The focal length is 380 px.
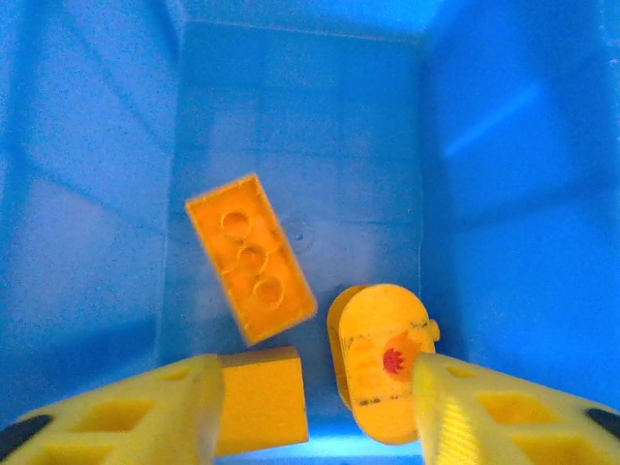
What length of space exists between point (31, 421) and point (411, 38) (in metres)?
0.218

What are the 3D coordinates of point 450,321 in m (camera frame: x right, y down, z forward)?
(0.059, 0.037, 0.159)

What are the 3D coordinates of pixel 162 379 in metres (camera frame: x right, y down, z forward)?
(-0.030, 0.030, 0.078)

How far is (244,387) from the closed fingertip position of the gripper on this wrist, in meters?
0.061

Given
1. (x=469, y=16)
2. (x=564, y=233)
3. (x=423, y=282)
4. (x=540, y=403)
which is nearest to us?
(x=540, y=403)

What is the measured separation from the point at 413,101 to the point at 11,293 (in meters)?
0.189

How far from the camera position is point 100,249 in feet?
0.372

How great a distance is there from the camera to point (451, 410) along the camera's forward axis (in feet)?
0.226

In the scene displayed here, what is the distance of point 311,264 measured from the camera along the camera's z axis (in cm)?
18.3

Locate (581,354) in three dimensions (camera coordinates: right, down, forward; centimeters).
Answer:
(6.9, 3.1, 9.6)

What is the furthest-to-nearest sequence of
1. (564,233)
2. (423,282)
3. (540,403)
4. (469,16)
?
1. (423,282)
2. (469,16)
3. (564,233)
4. (540,403)

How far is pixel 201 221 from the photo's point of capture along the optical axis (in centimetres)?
15.0

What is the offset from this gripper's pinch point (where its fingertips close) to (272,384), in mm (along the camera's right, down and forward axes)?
(-16, 23, 51)

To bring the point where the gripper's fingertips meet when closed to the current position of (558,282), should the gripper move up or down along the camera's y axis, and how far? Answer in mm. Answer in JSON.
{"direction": "up", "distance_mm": 21}

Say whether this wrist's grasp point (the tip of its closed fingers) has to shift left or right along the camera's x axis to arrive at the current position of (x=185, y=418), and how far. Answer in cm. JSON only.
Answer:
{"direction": "left", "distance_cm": 2.5}

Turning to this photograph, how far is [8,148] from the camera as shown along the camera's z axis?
0.251 ft

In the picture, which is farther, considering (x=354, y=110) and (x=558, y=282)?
(x=354, y=110)

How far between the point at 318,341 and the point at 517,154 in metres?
0.114

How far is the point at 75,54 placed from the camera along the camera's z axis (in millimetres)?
99

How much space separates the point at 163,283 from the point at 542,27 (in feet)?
0.564

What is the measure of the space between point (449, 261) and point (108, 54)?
147 millimetres

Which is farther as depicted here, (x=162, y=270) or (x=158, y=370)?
(x=162, y=270)

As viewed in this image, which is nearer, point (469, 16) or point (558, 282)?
point (558, 282)

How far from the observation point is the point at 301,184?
0.188 meters

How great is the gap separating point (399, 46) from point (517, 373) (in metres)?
0.169

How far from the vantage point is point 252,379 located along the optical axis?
14.4 centimetres

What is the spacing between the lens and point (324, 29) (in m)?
0.198
